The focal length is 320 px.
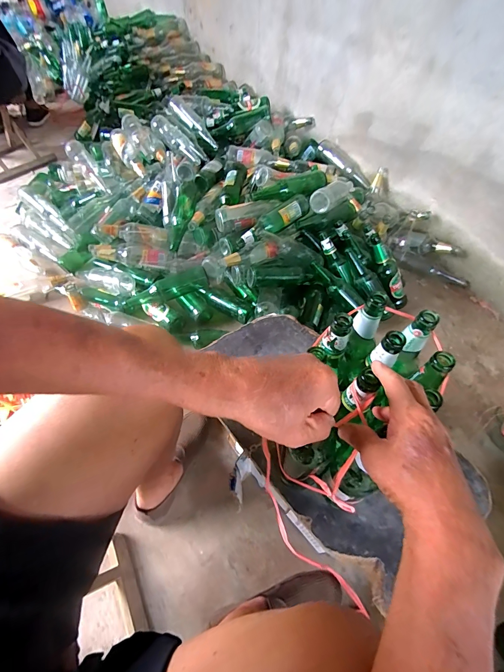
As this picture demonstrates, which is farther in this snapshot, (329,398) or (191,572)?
(191,572)

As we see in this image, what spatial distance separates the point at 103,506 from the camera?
1.229 ft

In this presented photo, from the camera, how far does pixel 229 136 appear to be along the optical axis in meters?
1.405

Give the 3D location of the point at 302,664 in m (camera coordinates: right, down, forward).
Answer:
(0.035, 0.228, 0.220)

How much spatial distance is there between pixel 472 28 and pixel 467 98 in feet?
0.518

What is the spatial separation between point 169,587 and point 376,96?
1613mm

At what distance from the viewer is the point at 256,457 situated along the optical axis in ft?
1.843

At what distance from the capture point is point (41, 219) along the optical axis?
131.9 centimetres

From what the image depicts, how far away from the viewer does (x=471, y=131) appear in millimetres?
973

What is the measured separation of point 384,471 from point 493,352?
104.3 centimetres

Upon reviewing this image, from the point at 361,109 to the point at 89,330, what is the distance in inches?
56.88

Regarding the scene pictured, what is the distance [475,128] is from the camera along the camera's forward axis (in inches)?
37.92

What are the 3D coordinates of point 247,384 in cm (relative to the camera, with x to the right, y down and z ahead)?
(-0.3, 3.8, 24.6)

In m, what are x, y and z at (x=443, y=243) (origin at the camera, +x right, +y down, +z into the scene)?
(0.697, -0.336, 1.151)

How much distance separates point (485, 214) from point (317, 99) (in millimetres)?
853

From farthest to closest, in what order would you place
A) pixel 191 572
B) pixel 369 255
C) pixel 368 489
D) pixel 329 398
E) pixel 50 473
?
pixel 369 255 → pixel 191 572 → pixel 368 489 → pixel 50 473 → pixel 329 398

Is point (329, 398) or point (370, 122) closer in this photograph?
point (329, 398)

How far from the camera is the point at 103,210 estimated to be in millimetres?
1200

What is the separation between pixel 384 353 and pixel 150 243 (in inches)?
36.17

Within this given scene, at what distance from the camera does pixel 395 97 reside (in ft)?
3.587

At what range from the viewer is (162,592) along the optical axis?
2.110ft

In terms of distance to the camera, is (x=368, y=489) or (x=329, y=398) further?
(x=368, y=489)

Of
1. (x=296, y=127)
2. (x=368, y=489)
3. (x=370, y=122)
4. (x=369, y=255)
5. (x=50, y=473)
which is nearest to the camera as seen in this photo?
(x=50, y=473)
